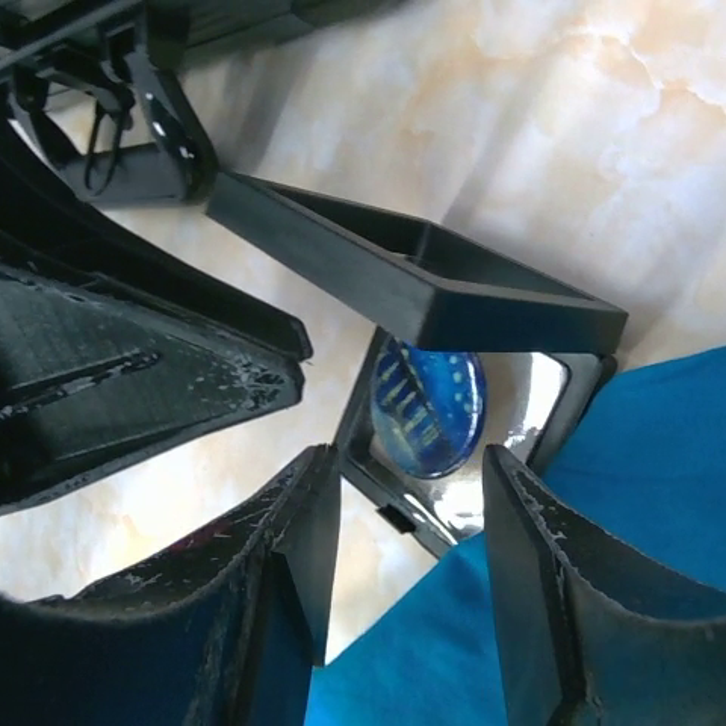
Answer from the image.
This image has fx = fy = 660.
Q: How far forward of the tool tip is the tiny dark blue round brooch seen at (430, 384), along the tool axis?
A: 2.7 cm forward.
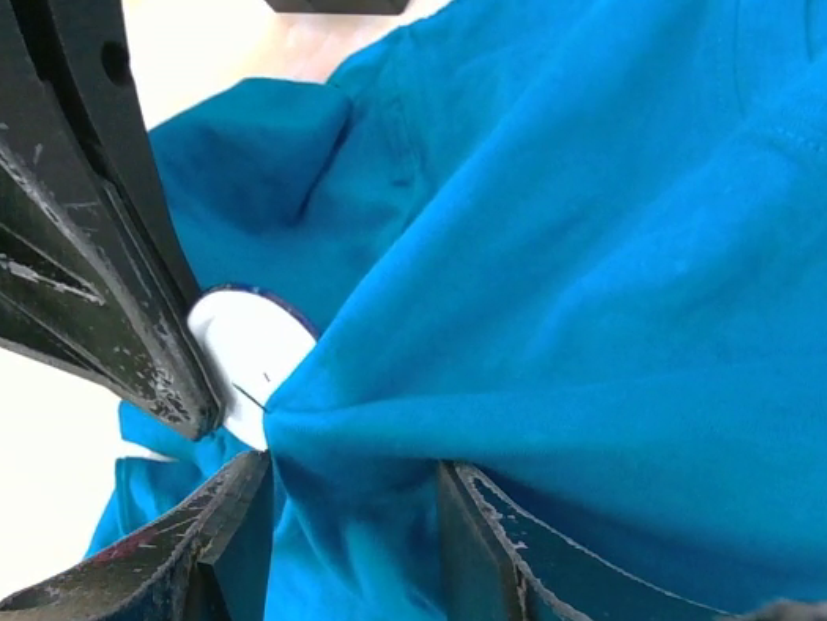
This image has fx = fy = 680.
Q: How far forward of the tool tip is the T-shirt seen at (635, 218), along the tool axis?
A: 4.6 cm forward.
